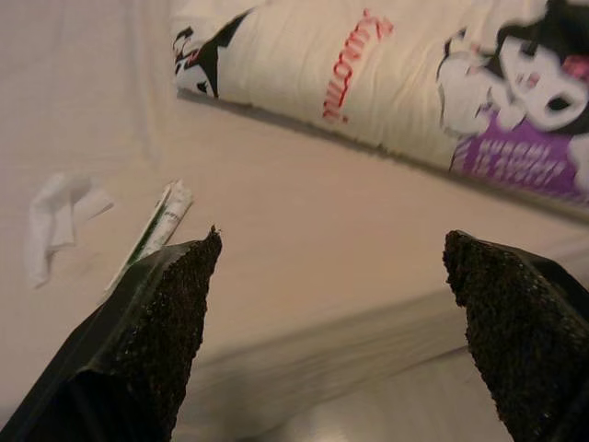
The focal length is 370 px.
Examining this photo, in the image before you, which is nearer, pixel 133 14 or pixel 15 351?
pixel 15 351

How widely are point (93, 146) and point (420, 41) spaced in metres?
0.40

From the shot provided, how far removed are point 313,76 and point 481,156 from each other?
0.19 metres

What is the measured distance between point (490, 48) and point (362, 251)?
24.8 cm

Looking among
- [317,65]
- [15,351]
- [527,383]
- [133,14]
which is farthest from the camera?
[133,14]

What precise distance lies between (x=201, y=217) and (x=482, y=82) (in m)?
0.32

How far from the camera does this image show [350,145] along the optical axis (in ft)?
1.47

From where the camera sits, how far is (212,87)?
18.12 inches

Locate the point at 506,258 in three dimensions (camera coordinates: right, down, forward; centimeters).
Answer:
(4.7, 0.9, 8.1)

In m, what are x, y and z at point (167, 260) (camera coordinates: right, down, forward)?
(-0.028, 0.009, 0.082)

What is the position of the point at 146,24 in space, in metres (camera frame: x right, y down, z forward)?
(-0.241, -0.319, 0.605)

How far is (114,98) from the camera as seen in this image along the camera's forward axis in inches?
19.94

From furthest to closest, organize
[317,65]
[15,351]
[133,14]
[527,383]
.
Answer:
[133,14], [317,65], [15,351], [527,383]

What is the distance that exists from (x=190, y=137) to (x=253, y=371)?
0.932ft

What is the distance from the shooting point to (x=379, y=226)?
0.39m

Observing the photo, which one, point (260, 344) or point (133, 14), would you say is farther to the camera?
point (133, 14)

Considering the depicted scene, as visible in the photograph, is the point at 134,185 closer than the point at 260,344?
No

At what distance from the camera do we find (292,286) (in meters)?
0.36

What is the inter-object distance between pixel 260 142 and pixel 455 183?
23.1 cm

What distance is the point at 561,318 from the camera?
6.4 centimetres

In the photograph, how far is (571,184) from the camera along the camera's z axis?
356 millimetres

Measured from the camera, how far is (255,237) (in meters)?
0.39

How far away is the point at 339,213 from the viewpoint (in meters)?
0.40
